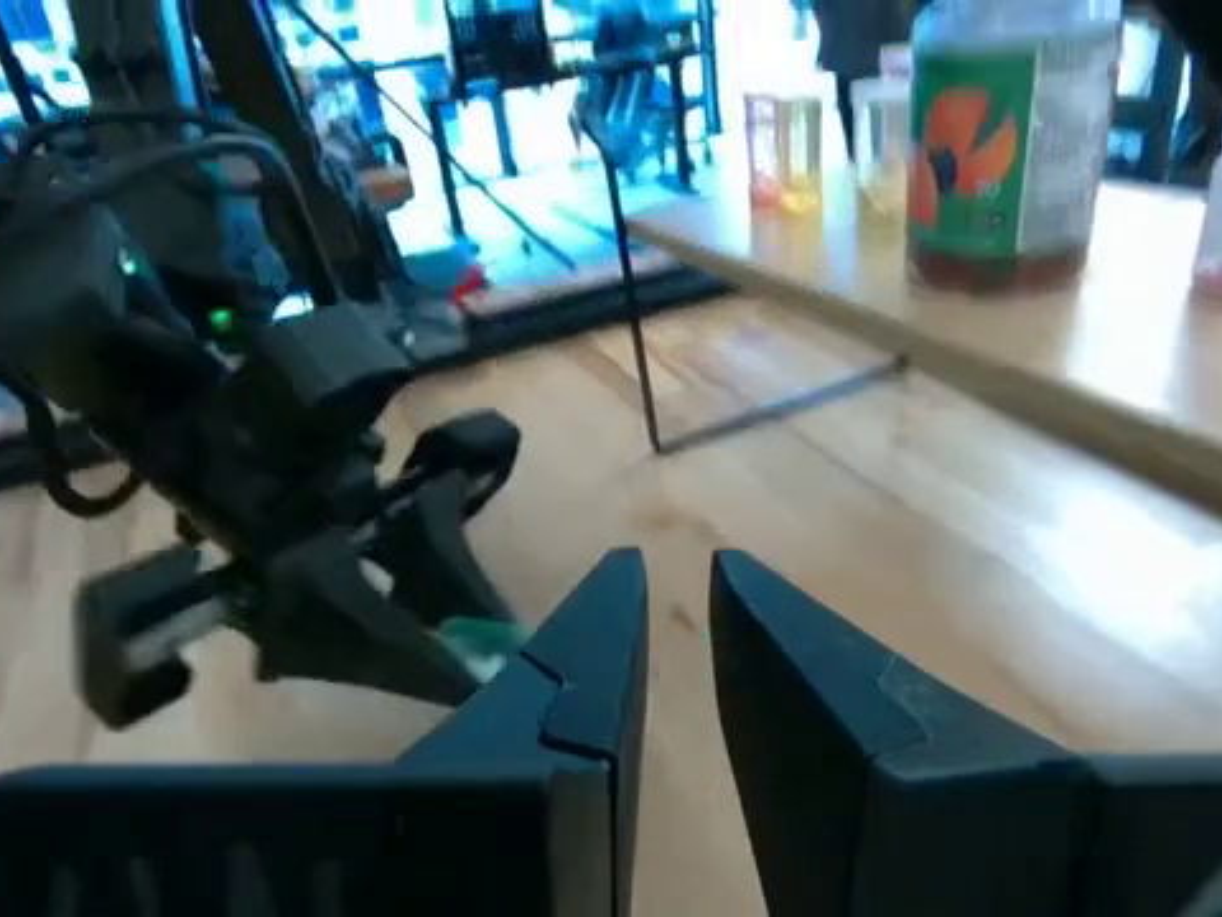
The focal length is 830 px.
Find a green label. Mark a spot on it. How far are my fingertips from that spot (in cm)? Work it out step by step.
Where the fingertips would meet: pixel (693, 591), depth: about 10.9 cm
Green label: pixel (971, 87), depth: about 26.1 cm
Ahead = object depth - fingertip depth = 26.1 - 10.9 = 15.2 cm
Right of the fingertips: about 10.3 cm
Down from the fingertips: about -13.4 cm
Total distance = sqrt(ahead^2 + right^2 + down^2) = sqrt(15.2^2 + 10.3^2 + (-13.4)^2) = 22.7 cm
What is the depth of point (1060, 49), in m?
0.251
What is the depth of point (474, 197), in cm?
418.9
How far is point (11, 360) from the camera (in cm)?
24.8
